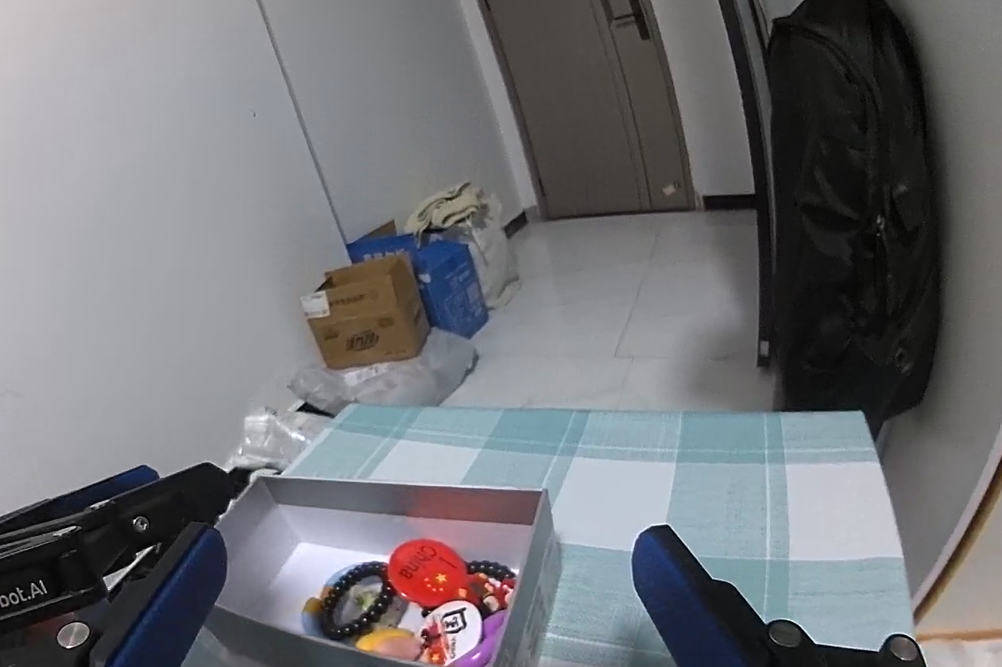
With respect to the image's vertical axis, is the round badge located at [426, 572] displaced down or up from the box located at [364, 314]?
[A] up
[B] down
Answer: B
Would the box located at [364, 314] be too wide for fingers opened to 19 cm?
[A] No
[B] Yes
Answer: B
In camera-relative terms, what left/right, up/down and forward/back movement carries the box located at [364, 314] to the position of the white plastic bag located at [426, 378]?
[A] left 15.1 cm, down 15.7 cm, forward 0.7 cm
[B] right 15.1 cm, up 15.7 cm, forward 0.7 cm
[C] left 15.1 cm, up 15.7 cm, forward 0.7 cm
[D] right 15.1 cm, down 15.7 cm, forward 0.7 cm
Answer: D
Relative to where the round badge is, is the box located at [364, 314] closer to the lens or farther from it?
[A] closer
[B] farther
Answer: B
